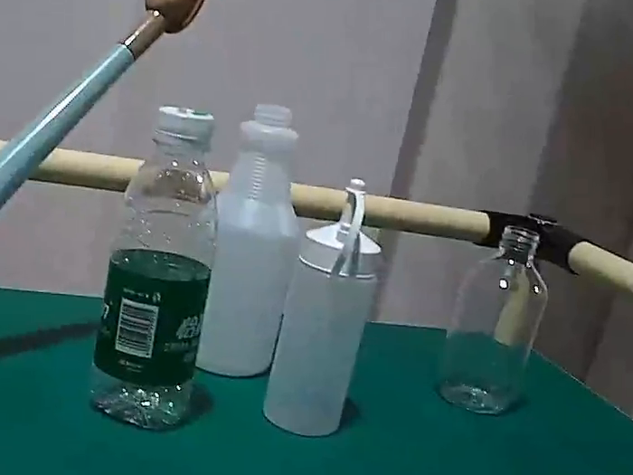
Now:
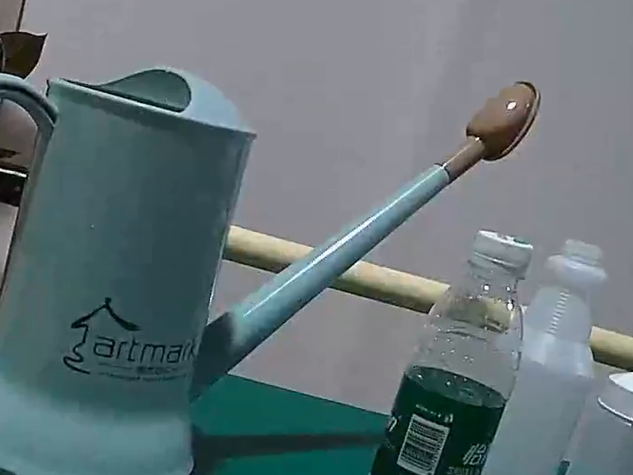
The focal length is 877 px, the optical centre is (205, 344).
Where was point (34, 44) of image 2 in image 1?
out of view
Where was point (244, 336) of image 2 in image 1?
out of view
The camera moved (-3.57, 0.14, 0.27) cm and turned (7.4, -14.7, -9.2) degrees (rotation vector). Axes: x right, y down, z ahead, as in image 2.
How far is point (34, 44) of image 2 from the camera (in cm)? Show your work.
In image 1: out of view, so can't triangulate
Depth by eye ≈ 135.4 cm
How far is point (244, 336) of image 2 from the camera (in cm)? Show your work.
In image 1: out of view, so can't triangulate
Depth by eye ≈ 53.1 cm
